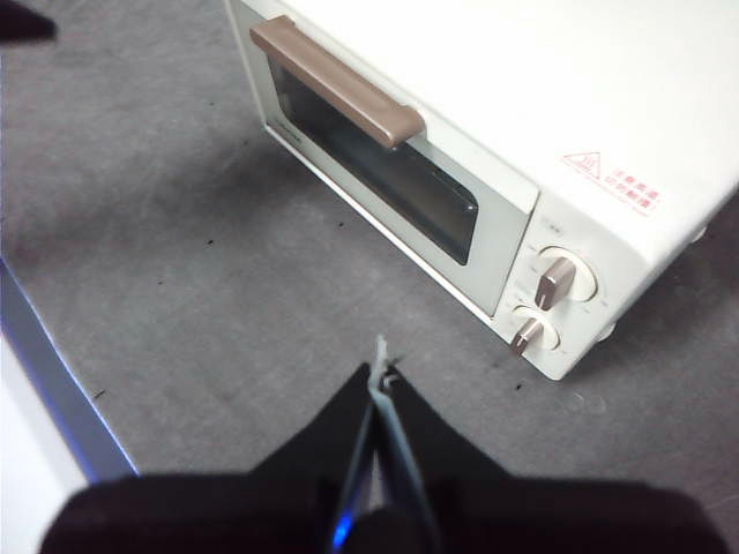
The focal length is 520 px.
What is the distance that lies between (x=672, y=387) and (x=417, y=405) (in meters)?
0.387

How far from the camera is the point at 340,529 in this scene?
0.078m

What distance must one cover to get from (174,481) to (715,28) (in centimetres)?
37.5

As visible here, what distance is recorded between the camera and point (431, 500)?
0.233ft

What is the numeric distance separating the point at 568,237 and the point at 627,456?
21.4 cm

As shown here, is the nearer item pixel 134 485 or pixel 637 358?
pixel 134 485

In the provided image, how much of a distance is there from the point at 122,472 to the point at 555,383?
33.7cm

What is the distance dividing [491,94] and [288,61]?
0.134 meters

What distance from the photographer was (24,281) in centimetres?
46.8

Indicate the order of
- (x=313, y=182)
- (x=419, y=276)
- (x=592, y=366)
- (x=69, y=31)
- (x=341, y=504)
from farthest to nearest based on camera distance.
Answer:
(x=69, y=31) → (x=313, y=182) → (x=419, y=276) → (x=592, y=366) → (x=341, y=504)

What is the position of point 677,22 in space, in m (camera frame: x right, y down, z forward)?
(0.177, -0.150, 0.309)

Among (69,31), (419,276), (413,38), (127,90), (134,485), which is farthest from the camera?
(69,31)

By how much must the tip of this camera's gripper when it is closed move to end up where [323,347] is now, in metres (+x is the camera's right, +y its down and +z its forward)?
(-0.046, 0.035, 0.299)

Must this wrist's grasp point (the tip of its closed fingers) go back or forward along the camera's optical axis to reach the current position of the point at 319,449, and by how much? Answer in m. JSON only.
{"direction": "back", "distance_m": 0.048}

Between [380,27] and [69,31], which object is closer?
[380,27]

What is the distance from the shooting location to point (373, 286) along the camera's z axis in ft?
1.512

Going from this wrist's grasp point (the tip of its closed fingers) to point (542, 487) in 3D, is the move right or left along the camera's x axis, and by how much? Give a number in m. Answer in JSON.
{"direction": "right", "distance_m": 0.018}

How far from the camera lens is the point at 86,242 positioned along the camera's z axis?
1.594ft

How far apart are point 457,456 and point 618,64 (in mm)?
281

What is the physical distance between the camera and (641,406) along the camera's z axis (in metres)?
0.405

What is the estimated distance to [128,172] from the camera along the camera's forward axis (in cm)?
52.6

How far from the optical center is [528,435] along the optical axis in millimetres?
396

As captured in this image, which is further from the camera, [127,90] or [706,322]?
[127,90]

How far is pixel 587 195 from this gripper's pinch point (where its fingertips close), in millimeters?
164

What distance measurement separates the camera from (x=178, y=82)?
0.591 m

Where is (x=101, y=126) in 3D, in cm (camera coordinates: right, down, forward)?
(-29.7, -15.9, 55.9)

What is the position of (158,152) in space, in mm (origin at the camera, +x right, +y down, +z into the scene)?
(-227, -126, 539)
